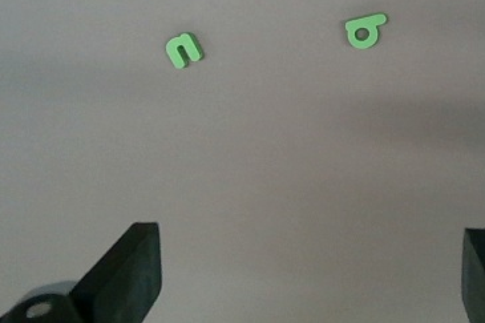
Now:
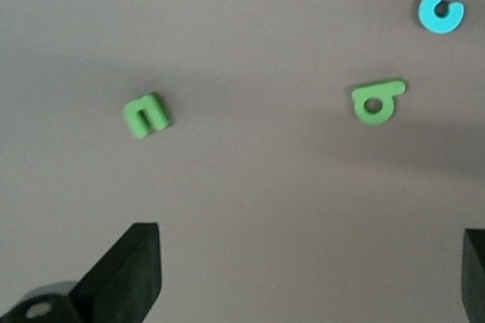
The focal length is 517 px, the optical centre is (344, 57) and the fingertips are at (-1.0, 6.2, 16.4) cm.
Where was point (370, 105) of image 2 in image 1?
[359, 34]
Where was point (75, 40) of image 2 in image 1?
out of view
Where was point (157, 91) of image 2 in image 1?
[192, 30]
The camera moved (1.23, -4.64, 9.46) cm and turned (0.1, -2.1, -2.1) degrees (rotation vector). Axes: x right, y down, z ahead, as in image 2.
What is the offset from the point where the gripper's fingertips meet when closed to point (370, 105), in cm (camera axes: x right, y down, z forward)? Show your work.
In image 1: (359, 34)
Lens distortion: small
Corrected for the turn = (359, 34) rotated by (-0.1, 2.1, 2.1) degrees = (379, 36)
Shift in y = 36 − 105 = -69 px
Pixels from centre = 36 − 57 = -21 px
Depth = (focal length × move down − pixels from centre × move ahead) ÷ shift = (517 × (-4.64) − (-21) × 9.46) ÷ (-69) = (-2398.88 − (-198.66)) ÷ (-69) = -2200.22 ÷ (-69) = 31.9 cm
Right of the camera = (x − centre x) × depth ÷ focal length = (370 − 344) × 31.9 ÷ 517 = 1.6 cm
Down from the camera = (y − centre y) × depth ÷ focal length = (105 − 57) × 31.9 ÷ 517 = 3.0 cm
From the fingertips = (right, down, depth) − fingertips = (1.6, 3.0, 31.9) − (-1.0, 6.2, 16.4) = (2.6, -3.2, 15.5) cm
Would closing now pinch that exact spot? no
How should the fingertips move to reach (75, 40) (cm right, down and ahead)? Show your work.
In image 1: out of view, so can't triangulate
Depth ≈ 32.2 cm
Right of the camera ≈ -16.9 cm
Down from the camera ≈ -1.1 cm
From the fingertips = (right, down, depth) − fingertips = (-16.9, -1.1, 32.2) − (-1.0, 6.2, 16.4) = (-15.9, -7.3, 15.8) cm
Would closing now pinch that exact spot? no
